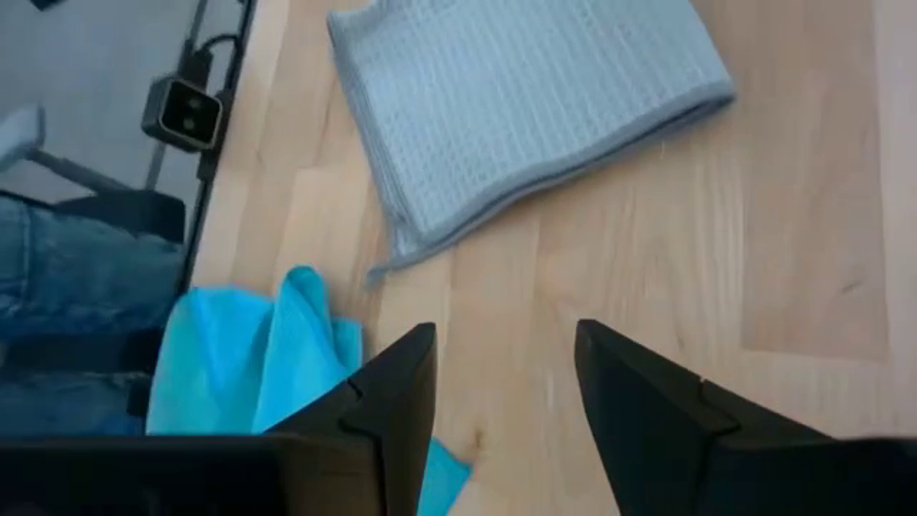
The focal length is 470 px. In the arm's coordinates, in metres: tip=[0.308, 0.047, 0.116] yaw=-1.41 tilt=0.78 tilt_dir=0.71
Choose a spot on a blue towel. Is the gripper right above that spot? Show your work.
Blue towel: pixel (260, 353)
Spot straight below the gripper: (604, 368)
Offset right in the picture ≈ -0.205 m
Offset up in the picture ≈ 0.013 m
Picture right, in the arm's axes = (cos(yaw), sin(yaw)) = (cos(-1.41), sin(-1.41)) = (0.160, -0.987)
Picture up, in the arm's axes = (-sin(yaw), cos(yaw)) = (0.987, 0.160)
Move = offset right · picture right + offset up · picture up = -0.205 · (0.160, -0.987) + 0.013 · (0.987, 0.160) = (-0.020, 0.204) m
New position = tip + move = (0.308, 0.047) + (-0.020, 0.204) = (0.288, 0.251) m
Length of the move = √((-0.020)² + 0.204²) = 0.205 m
Lined up (within 0.02 m)? 0.205 ≥ 0.02, so no
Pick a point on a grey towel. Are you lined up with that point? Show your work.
Grey towel: pixel (507, 91)
Spot straight below the gripper: (604, 368)
Offset right in the picture ≈ -0.039 m
Offset up in the picture ≈ 0.157 m
Picture right, in the arm's axes = (cos(yaw), sin(yaw)) = (cos(-1.41), sin(-1.41)) = (0.160, -0.987)
Picture up, in the arm's axes = (-sin(yaw), cos(yaw)) = (0.987, 0.160)
Move = offset right · picture right + offset up · picture up = -0.039 · (0.160, -0.987) + 0.157 · (0.987, 0.160) = (0.149, 0.064) m
New position = tip + move = (0.308, 0.047) + (0.149, 0.064) = (0.457, 0.111) m
Length of the move = √(0.149² + 0.064²) = 0.162 m
Lined up (within 0.02 m)? 0.162 ≥ 0.02, so no
